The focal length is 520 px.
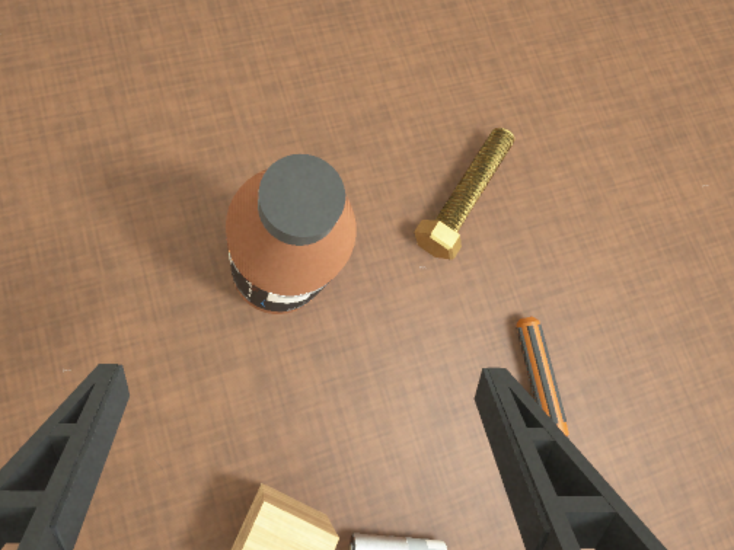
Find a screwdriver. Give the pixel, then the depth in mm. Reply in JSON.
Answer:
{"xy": [541, 370], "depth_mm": 319}

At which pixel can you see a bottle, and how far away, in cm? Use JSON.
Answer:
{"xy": [294, 221], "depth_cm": 17.3}

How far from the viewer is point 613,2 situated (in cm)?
39.9

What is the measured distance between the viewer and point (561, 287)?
1.139ft

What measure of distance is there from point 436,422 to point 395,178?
0.151 m

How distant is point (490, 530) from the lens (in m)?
0.310

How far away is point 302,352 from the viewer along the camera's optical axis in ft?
0.992

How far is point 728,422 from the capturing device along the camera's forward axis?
1.169ft

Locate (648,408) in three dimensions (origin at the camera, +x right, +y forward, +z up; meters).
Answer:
(0.169, 0.346, -0.080)

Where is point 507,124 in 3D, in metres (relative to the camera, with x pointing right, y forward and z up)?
(0.093, 0.360, 0.102)

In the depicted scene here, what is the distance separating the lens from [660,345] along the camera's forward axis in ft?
1.166

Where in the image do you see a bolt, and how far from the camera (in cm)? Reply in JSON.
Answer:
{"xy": [463, 198], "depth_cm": 32.1}

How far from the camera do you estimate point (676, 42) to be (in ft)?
1.326

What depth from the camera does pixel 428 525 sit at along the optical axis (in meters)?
0.303
